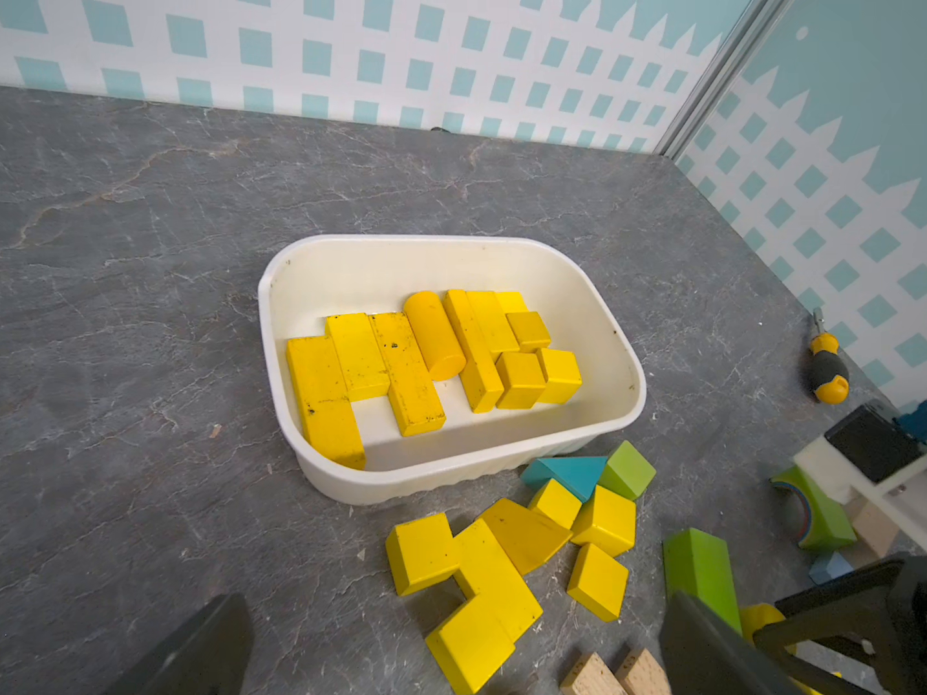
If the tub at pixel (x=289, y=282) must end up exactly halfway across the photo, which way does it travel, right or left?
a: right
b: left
a
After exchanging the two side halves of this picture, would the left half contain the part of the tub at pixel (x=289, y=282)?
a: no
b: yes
a
